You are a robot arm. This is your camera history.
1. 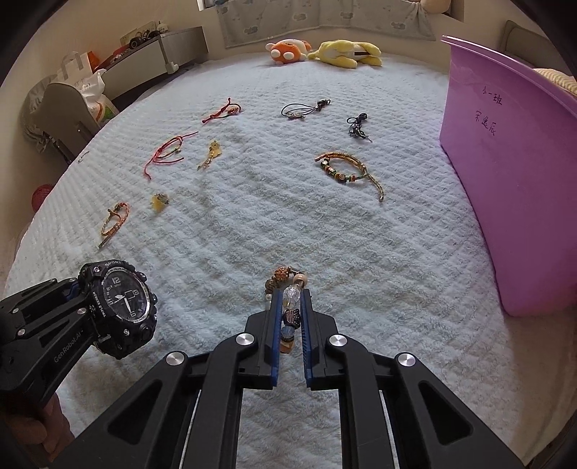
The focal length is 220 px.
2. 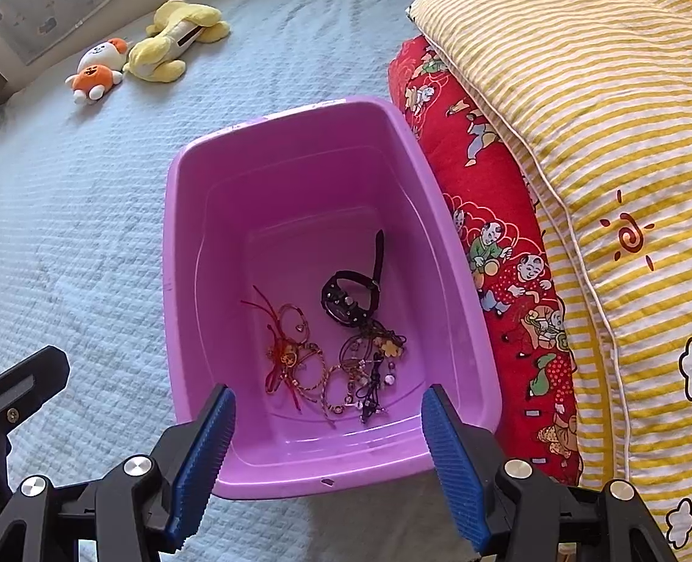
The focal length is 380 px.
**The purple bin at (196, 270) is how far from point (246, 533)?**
33.6cm

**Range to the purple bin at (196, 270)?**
36.2cm

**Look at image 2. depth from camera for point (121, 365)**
47.6cm

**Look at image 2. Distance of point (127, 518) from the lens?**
5.6cm

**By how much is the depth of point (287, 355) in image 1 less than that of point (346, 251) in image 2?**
36.7cm

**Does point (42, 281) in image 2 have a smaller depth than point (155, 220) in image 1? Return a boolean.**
False

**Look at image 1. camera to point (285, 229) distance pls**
19.9cm

